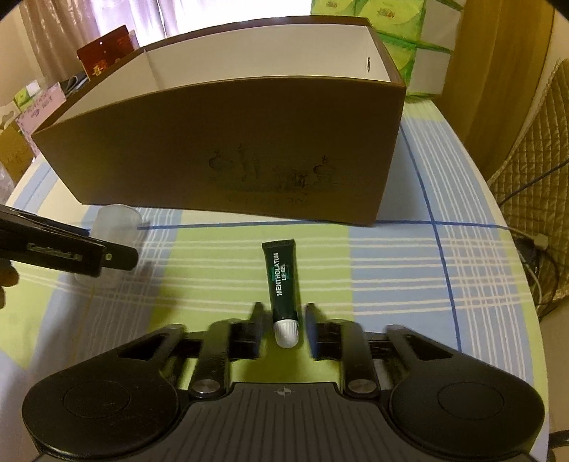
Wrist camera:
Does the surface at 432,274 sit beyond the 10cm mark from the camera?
yes
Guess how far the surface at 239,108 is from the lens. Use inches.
about 5.0in
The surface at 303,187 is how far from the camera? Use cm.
about 17.5cm
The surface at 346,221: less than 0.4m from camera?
yes
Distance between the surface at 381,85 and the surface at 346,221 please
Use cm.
about 11.1cm
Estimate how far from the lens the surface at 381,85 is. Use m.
about 0.102m
